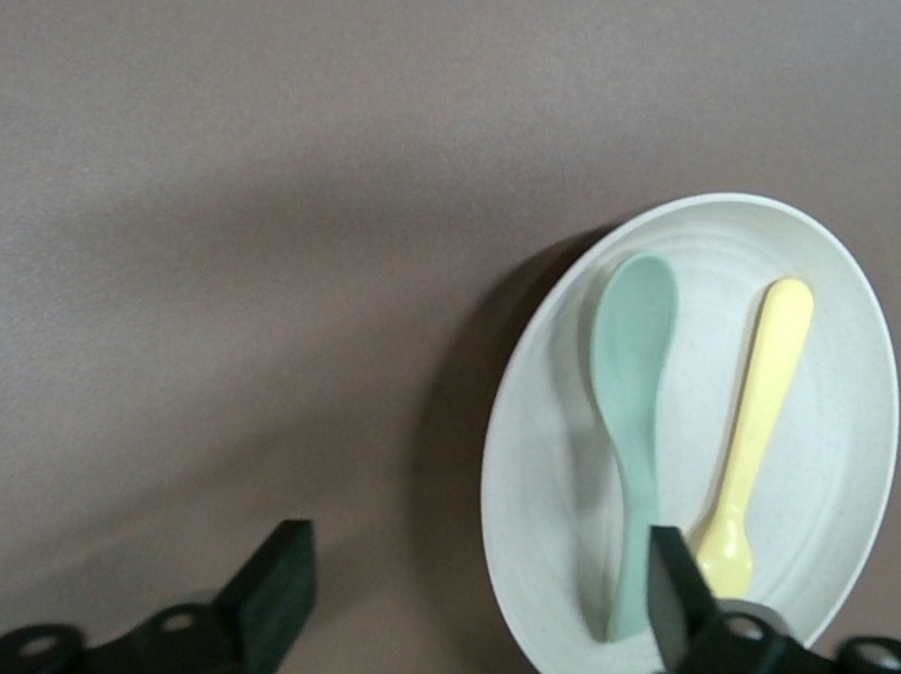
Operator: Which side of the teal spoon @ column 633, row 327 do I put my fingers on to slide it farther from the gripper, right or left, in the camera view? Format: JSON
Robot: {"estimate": "left"}
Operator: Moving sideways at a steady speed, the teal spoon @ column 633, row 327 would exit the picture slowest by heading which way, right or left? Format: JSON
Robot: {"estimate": "left"}
